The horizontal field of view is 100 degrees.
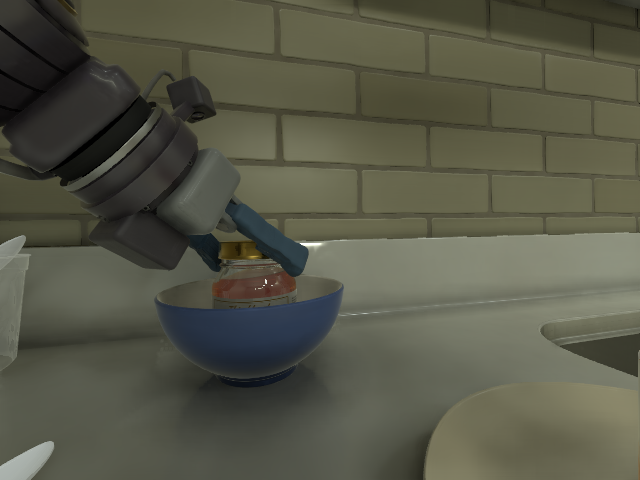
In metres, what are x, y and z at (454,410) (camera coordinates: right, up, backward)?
(0.069, -0.087, -0.137)

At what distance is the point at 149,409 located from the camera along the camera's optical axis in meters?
0.174

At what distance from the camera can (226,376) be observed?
189mm

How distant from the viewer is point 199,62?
329 millimetres

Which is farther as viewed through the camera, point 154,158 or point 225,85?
point 225,85

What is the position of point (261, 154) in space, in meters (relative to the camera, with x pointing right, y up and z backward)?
(-0.076, 0.110, -0.347)

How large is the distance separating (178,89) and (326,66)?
244mm

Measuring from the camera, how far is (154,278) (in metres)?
0.310

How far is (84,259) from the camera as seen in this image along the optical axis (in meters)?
0.294

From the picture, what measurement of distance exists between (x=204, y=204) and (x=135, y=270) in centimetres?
22.6

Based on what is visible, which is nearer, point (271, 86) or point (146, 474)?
point (146, 474)

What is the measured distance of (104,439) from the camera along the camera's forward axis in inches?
5.86

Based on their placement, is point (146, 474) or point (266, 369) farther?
point (266, 369)

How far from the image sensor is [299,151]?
35.8cm

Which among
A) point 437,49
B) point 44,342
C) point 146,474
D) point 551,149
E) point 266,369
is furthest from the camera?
point 551,149

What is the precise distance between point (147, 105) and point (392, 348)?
0.867 feet

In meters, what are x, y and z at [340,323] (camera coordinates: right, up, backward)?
(0.026, -0.105, -0.336)

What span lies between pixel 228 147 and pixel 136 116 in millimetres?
223

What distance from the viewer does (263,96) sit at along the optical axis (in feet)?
1.138

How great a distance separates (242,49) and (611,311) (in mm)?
597

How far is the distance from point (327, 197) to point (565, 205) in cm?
42.5

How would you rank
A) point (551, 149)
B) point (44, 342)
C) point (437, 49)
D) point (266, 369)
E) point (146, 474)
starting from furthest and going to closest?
point (551, 149) → point (437, 49) → point (44, 342) → point (266, 369) → point (146, 474)

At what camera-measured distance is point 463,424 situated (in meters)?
0.130
